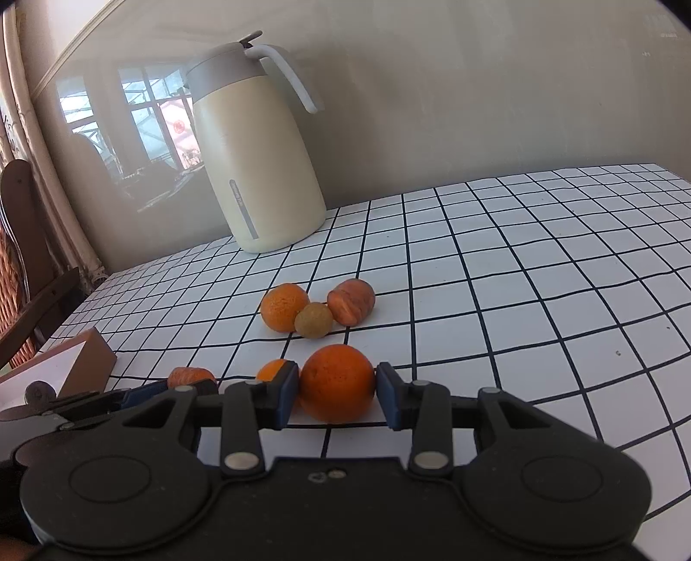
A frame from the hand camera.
* **the small brownish fruit @ column 315, row 320/the cream thermos jug farther from lens:** The cream thermos jug
* **width of the small brownish fruit @ column 315, row 320:** 1in
* **Euclidean distance the cream thermos jug @ column 258, row 164 to the small orange @ column 281, row 304:** 8in
